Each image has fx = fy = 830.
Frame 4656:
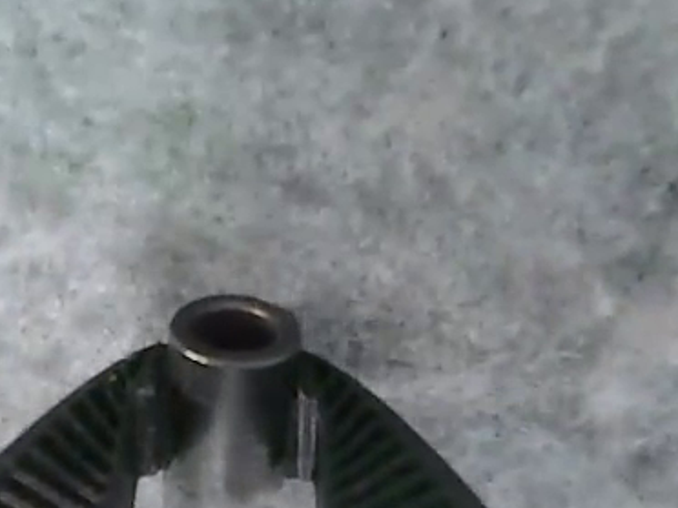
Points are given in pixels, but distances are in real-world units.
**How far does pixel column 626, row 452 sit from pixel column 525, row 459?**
1.5 cm.

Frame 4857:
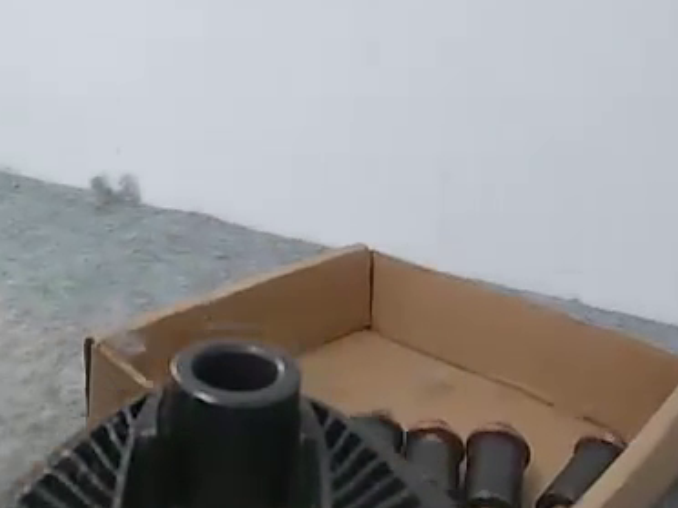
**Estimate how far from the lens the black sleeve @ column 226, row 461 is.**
11.2 cm.

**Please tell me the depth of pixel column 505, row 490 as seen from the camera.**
25.0 cm.

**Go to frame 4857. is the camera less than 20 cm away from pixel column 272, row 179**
No.

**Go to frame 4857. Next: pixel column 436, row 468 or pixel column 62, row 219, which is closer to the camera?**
Pixel column 436, row 468.

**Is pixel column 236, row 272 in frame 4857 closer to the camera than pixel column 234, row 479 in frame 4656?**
No.

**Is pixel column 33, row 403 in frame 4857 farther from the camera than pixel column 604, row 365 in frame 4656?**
Yes.

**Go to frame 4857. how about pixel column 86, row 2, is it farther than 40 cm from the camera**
Yes.

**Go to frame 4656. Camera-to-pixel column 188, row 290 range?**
11.9 cm.

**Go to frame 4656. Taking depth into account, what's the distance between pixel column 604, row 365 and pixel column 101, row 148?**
7.9 cm.

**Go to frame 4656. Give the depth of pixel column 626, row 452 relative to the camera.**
13.3 cm.

